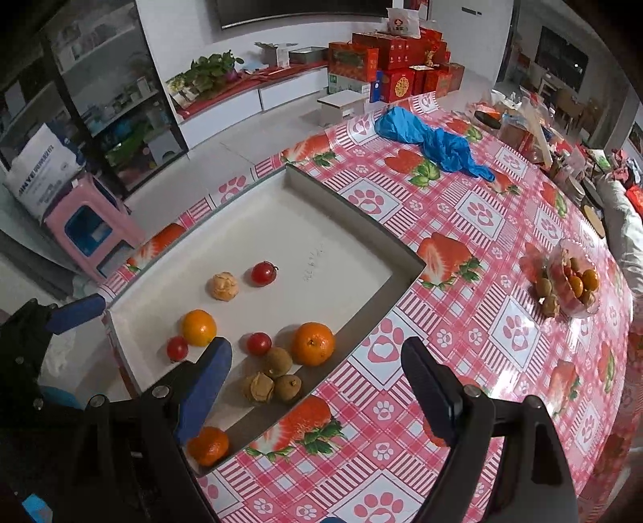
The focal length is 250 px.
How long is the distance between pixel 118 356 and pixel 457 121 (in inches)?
29.74

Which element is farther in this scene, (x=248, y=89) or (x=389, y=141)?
(x=248, y=89)

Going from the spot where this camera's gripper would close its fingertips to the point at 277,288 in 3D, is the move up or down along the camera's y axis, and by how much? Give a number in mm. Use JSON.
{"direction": "up", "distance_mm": 23}

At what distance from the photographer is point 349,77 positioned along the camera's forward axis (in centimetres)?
135.8

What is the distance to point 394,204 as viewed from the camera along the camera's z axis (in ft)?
1.00

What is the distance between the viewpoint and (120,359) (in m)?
0.21

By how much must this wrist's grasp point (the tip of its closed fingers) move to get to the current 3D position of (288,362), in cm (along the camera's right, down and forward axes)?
(-2.3, 3.7, 6.8)

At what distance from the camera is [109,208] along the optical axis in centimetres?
78.1

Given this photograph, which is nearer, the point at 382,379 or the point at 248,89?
the point at 382,379

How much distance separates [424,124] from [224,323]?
0.47m

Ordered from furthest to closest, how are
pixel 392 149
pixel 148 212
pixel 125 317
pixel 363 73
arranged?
pixel 363 73 → pixel 148 212 → pixel 392 149 → pixel 125 317

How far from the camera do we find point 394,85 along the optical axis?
4.621ft

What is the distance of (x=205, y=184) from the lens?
1146 mm

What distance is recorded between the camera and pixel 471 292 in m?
0.24

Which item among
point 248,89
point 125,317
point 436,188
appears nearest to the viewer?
point 125,317

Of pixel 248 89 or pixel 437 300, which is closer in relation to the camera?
pixel 437 300

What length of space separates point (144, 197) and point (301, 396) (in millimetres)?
1464

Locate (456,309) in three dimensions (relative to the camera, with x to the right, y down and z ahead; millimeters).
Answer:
(153, 38, 235)

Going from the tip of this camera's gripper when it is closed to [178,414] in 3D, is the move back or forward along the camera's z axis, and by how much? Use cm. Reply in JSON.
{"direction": "back", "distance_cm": 7.0}

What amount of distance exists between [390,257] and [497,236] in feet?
0.60

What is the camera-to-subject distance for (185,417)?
0.06 meters

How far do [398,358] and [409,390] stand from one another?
0.03 metres

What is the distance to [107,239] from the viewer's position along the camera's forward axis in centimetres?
83.7

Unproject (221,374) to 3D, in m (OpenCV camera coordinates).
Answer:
(-0.040, 0.043, 0.095)

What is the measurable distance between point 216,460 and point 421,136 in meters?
0.53

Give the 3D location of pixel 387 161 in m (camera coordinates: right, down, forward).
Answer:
(0.114, -0.178, 0.347)

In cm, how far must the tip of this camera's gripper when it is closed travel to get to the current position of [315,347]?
6.8
